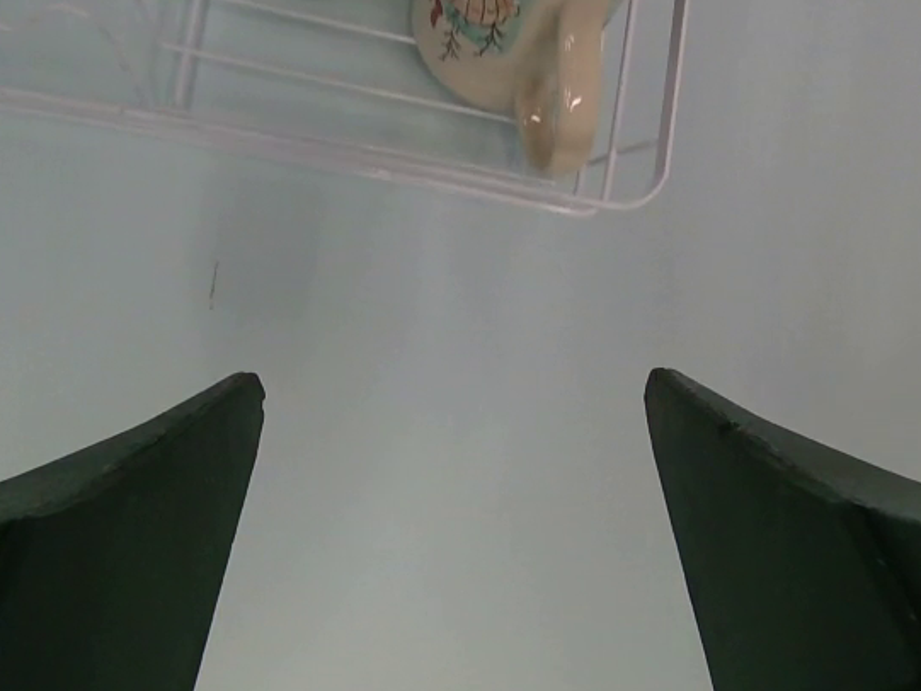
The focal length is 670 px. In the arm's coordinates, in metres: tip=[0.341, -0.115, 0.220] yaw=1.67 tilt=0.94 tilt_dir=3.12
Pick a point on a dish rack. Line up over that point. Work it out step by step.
Dish rack: at (337, 150)
Where the gripper would land: (395, 360)
Offset right in the picture ≈ -0.030 m
Offset up in the picture ≈ 0.112 m
Picture right, in the arm's axes = (cos(yaw), sin(yaw)) = (cos(1.67), sin(1.67)) = (-0.099, 0.995)
Picture up, in the arm's axes = (-sin(yaw), cos(yaw)) = (-0.995, -0.099)
Move = offset right × picture right + offset up × picture up = -0.030 × (-0.099, 0.995) + 0.112 × (-0.995, -0.099) = (-0.108, -0.041) m
New position = tip + move = (0.341, -0.115) + (-0.108, -0.041) = (0.233, -0.156) m
Length of the move = √((-0.108)² + (-0.041)²) = 0.116 m
Lined up before the move (within 0.02 m)? 0.116 ≥ 0.02, so no
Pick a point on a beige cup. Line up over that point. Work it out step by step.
Beige cup: at (489, 22)
Where the gripper would land: (395, 360)
Offset right in the picture ≈ 0.033 m
Offset up in the picture ≈ 0.140 m
Picture right, in the arm's axes = (cos(yaw), sin(yaw)) = (cos(1.67), sin(1.67)) = (-0.099, 0.995)
Picture up, in the arm's axes = (-sin(yaw), cos(yaw)) = (-0.995, -0.099)
Move = offset right × picture right + offset up × picture up = 0.033 × (-0.099, 0.995) + 0.140 × (-0.995, -0.099) = (-0.143, 0.019) m
New position = tip + move = (0.341, -0.115) + (-0.143, 0.019) = (0.198, -0.096) m
Length of the move = √((-0.143)² + 0.019²) = 0.144 m
Lined up before the move (within 0.02 m)? 0.144 ≥ 0.02, so no
